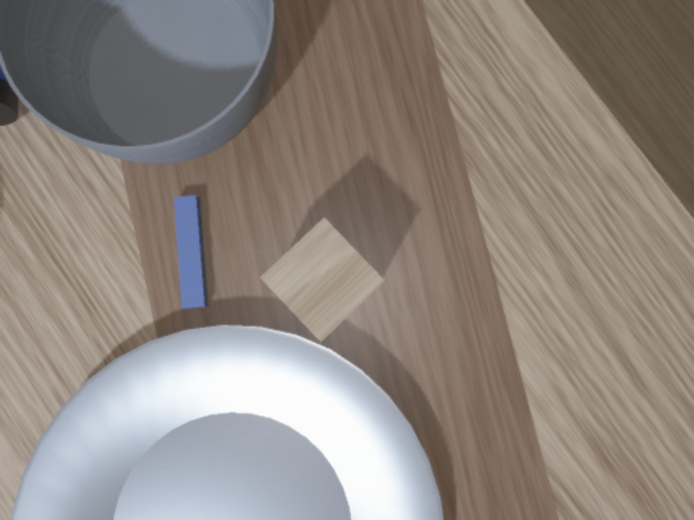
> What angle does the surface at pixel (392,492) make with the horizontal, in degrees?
approx. 14 degrees
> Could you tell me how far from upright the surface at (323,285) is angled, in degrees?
approx. 90 degrees
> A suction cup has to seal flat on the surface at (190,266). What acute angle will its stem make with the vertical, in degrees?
approx. 0 degrees
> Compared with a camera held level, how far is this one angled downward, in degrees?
approx. 85 degrees
